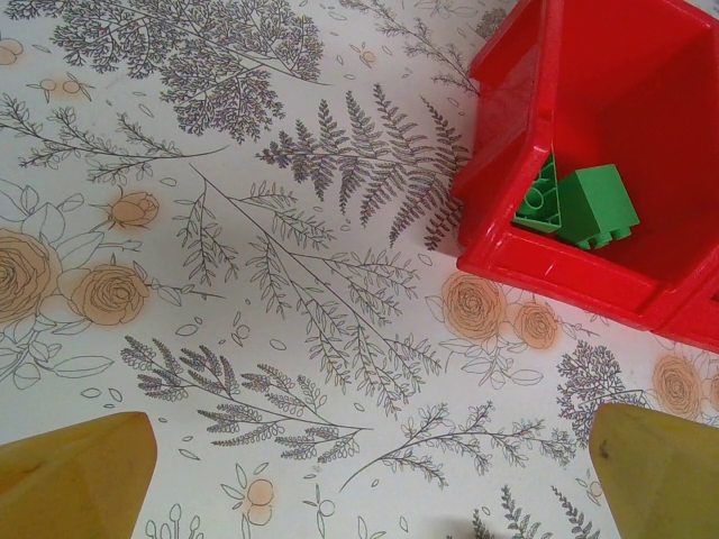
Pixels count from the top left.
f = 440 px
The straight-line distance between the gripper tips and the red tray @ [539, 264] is 15.1 centimeters.
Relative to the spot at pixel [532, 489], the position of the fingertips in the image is higher.
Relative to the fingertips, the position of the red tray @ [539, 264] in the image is higher.
